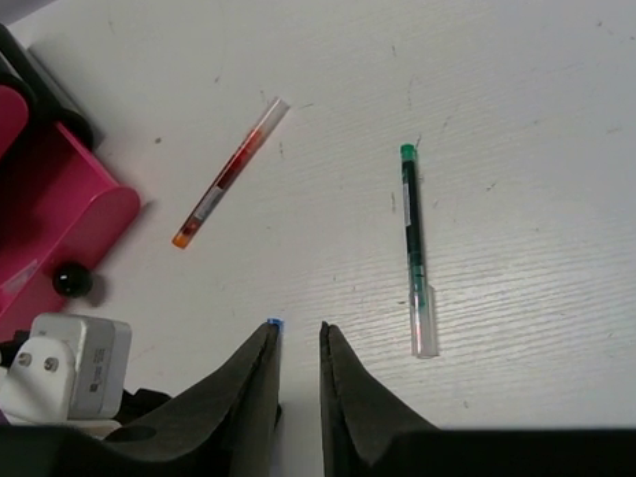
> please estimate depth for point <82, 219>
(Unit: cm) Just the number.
42.7
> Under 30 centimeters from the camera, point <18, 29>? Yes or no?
No.
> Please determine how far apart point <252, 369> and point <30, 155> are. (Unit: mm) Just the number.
491
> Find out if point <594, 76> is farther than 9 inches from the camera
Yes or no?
Yes.
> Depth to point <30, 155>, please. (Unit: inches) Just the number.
20.1
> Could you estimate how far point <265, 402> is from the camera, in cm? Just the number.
10.5
